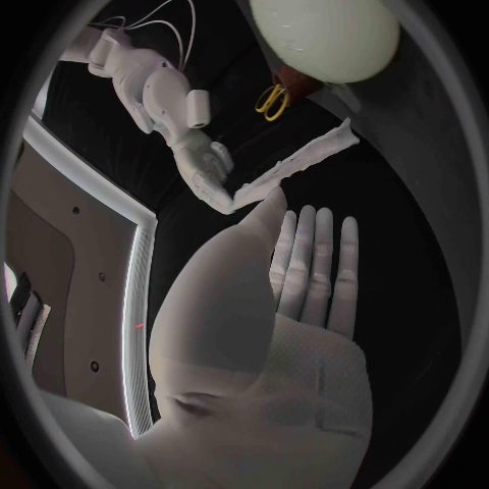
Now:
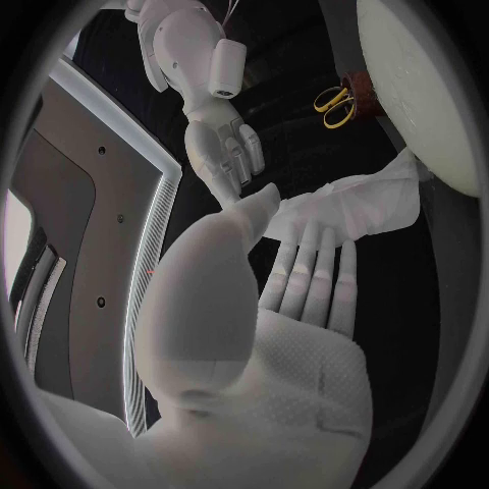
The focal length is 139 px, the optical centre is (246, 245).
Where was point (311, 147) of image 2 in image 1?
[268, 156]
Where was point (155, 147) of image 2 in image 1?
[126, 201]
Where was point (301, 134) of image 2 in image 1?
[257, 149]
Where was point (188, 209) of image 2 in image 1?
[167, 252]
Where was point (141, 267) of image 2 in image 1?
[129, 324]
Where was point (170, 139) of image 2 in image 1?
[140, 189]
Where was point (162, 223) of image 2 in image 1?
[144, 274]
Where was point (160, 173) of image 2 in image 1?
[135, 225]
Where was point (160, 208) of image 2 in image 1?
[140, 260]
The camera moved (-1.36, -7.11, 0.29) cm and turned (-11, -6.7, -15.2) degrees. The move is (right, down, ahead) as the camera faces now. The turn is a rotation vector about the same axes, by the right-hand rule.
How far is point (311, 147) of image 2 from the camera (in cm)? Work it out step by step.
Same point in image 1: (268, 156)
Lens distortion: too large to triangulate
Depth by eye ≈ 65.5 cm
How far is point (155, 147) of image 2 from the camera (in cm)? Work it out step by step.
Same point in image 1: (126, 201)
Lens distortion: too large to triangulate
Depth by eye ≈ 110.0 cm
